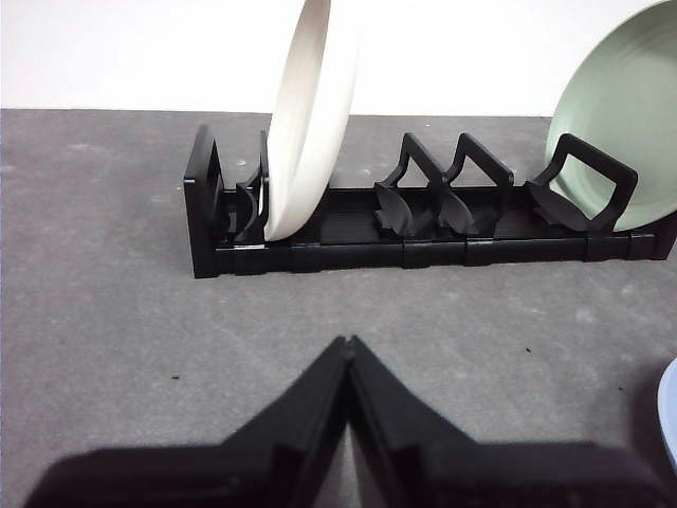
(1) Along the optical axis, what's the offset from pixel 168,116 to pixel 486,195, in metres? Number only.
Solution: -0.191
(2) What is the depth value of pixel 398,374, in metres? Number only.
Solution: 0.288
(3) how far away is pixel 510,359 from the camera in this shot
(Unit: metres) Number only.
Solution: 0.305
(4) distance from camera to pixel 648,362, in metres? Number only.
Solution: 0.310
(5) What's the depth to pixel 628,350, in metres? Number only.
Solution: 0.319
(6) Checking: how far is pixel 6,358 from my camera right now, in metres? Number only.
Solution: 0.277
